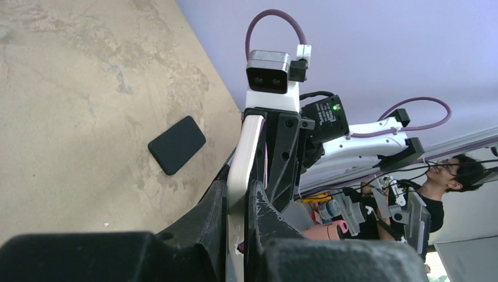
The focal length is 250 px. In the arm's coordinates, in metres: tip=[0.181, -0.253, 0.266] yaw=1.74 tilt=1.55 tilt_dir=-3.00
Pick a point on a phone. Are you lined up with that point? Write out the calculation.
Phone: pixel (175, 146)
Where the gripper would land, going straight down: (41, 259)
Error right in the image ≈ 0.116 m
Error up in the image ≈ 0.230 m
Image right, in the arm's axes = (cos(yaw), sin(yaw)) = (cos(1.74), sin(1.74)) = (-0.168, 0.986)
Image up, in the arm's axes = (-sin(yaw), cos(yaw)) = (-0.986, -0.168)
Move = error right · image right + error up · image up = 0.116 · (-0.168, 0.986) + 0.230 · (-0.986, -0.168) = (-0.246, 0.076) m
Goal = tip + move = (0.181, -0.253) + (-0.246, 0.076) = (-0.065, -0.177) m
Length of the move = √((-0.246)² + 0.076²) = 0.257 m
Lined up (within 0.02 m)? 0.257 ≥ 0.02, so no
